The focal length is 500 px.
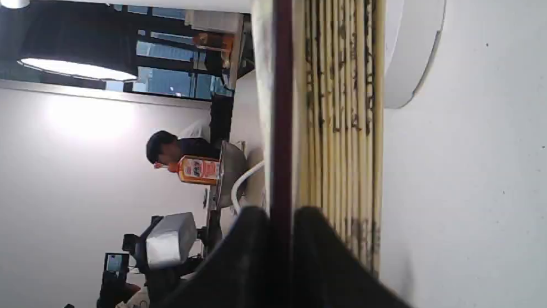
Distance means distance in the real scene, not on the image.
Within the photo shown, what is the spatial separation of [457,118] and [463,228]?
0.07 metres

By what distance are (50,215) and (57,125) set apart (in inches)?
24.86

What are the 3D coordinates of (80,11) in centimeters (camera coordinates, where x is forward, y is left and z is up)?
(335.6, 130.7, 96.1)

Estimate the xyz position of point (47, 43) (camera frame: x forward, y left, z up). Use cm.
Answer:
(328.9, 148.9, 72.9)

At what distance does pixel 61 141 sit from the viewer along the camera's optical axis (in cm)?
354.1

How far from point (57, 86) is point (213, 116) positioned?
1.49m

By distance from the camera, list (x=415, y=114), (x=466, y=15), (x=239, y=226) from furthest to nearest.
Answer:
(x=415, y=114)
(x=466, y=15)
(x=239, y=226)

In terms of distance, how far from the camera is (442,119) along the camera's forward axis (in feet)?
1.13

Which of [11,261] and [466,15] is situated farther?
[11,261]

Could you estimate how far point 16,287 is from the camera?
3301mm

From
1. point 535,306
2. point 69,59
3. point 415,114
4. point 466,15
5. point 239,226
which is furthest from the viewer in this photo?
point 69,59

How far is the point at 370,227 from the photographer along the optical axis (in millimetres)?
138

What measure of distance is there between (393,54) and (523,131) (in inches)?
4.99

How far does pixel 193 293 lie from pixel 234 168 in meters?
1.45

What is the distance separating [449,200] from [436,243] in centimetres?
3.2

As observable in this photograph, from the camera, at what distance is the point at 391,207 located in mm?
419

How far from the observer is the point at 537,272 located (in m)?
0.24

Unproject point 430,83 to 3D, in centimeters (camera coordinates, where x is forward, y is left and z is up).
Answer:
(36.5, -11.6, 5.2)

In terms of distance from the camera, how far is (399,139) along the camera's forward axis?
1.355ft

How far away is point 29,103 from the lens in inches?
141.86

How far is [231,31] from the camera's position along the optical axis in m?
2.49

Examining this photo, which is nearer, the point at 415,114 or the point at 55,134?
the point at 415,114

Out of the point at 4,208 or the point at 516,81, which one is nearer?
the point at 516,81
